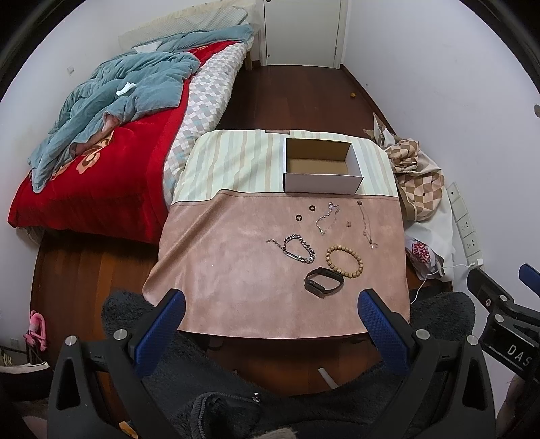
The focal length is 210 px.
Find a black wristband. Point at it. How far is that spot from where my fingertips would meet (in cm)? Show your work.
Where the fingertips would meet: pixel (271, 283), depth ~ 13.1 cm
Black wristband: pixel (316, 288), depth ~ 38.8 cm
Forward = object depth - fingertip depth = 38.8 - 13.1 = 25.7 cm
Right of the fingertips ~ 8.7 cm
Down from the fingertips ~ 8.2 cm
Straight-line distance = sqrt(forward**2 + right**2 + down**2) = sqrt(25.7**2 + 8.7**2 + 8.2**2) = 28.3 cm
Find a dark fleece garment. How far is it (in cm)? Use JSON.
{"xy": [199, 383], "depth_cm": 25.7}
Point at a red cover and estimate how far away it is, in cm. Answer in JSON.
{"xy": [109, 192], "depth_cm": 49.9}
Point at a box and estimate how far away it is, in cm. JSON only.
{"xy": [316, 166], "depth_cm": 52.3}
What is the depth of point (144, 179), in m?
0.48
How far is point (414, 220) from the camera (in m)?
0.77
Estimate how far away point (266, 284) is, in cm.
39.5
